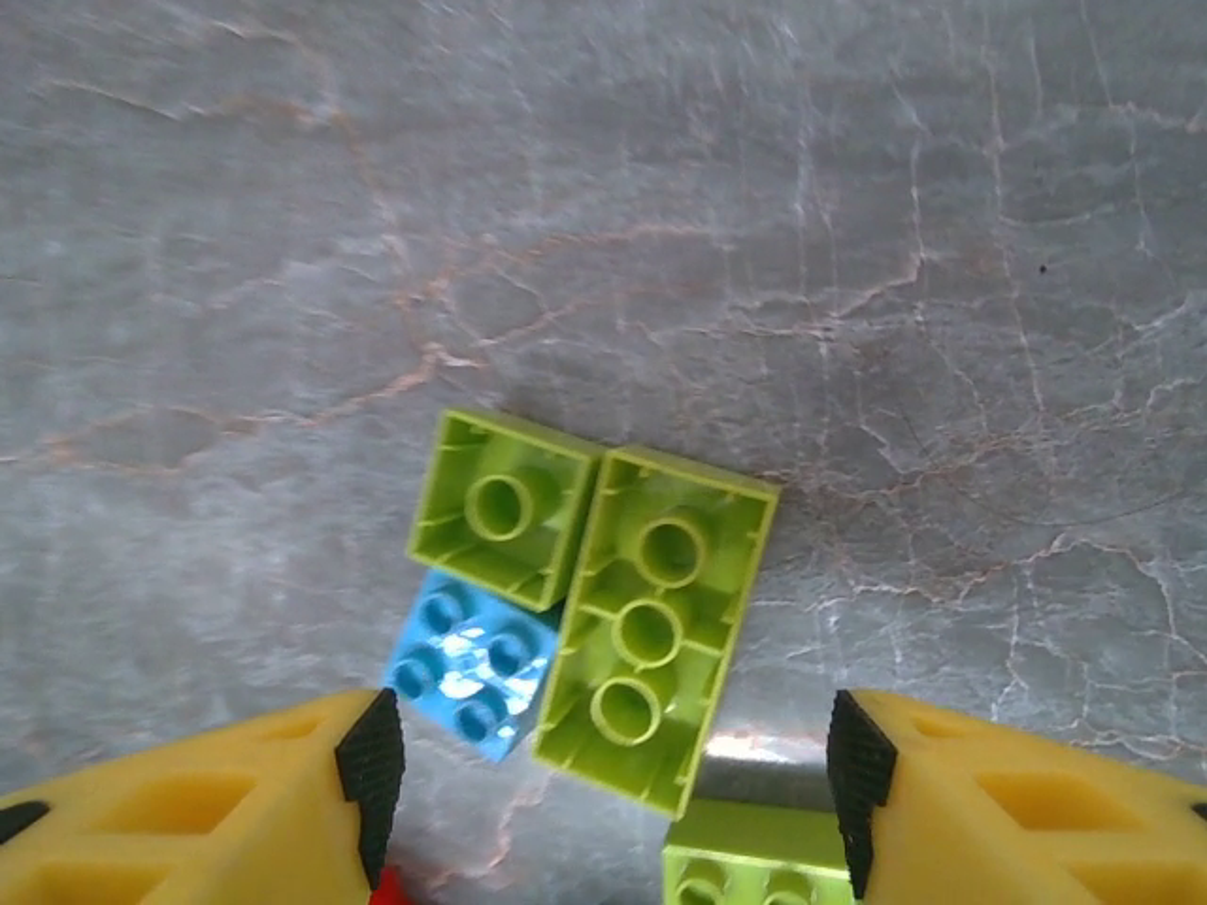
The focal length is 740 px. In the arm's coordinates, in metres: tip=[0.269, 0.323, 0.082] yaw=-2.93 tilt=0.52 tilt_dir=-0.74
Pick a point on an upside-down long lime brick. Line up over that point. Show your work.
Upside-down long lime brick: at (651, 628)
Where the gripper would land: (691, 627)
Offset right in the picture ≈ -0.009 m
Offset up in the picture ≈ -0.002 m
Picture right, in the arm's axes = (cos(yaw), sin(yaw)) = (cos(-2.93), sin(-2.93)) = (-0.978, -0.210)
Picture up, in the arm's axes = (-sin(yaw), cos(yaw)) = (0.210, -0.978)
Move = offset right * picture right + offset up * picture up = -0.009 * (-0.978, -0.210) + (-0.002) * (0.210, -0.978) = (0.008, 0.004) m
Goal = tip + move = (0.269, 0.323) + (0.008, 0.004) = (0.277, 0.327) m
Distance to move = sqrt(0.008^2 + 0.004^2) = 0.009 m
Lined up before the move (within 0.02 m)? 0.009 < 0.02, so yes
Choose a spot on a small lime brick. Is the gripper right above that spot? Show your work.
Small lime brick: at (502, 510)
Where the gripper would land: (691, 627)
Offset right in the picture ≈ -0.040 m
Offset up in the picture ≈ 0.020 m
Picture right, in the arm's axes = (cos(yaw), sin(yaw)) = (cos(-2.93), sin(-2.93)) = (-0.978, -0.210)
Picture up, in the arm's axes = (-sin(yaw), cos(yaw)) = (0.210, -0.978)
Move = offset right * picture right + offset up * picture up = -0.040 * (-0.978, -0.210) + 0.020 * (0.210, -0.978) = (0.043, -0.011) m
Goal = tip + move = (0.269, 0.323) + (0.043, -0.011) = (0.312, 0.312) m
Distance to move = sqrt(0.043^2 + (-0.011)^2) = 0.044 m
Lined up (within 0.02 m)? 0.044 >= 0.02, so no
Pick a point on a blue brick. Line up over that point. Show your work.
Blue brick: at (470, 662)
Where the gripper would land: (691, 627)
Offset right in the picture ≈ -0.046 m
Offset up in the picture ≈ -0.012 m
Picture right, in the arm's axes = (cos(yaw), sin(yaw)) = (cos(-2.93), sin(-2.93)) = (-0.978, -0.210)
Picture up, in the arm's axes = (-sin(yaw), cos(yaw)) = (0.210, -0.978)
Move = offset right * picture right + offset up * picture up = -0.046 * (-0.978, -0.210) + (-0.012) * (0.210, -0.978) = (0.042, 0.021) m
Goal = tip + move = (0.269, 0.323) + (0.042, 0.021) = (0.311, 0.344) m
Distance to move = sqrt(0.042^2 + 0.021^2) = 0.047 m
Lined up before the move (within 0.02 m)? 0.047 >= 0.02, so no
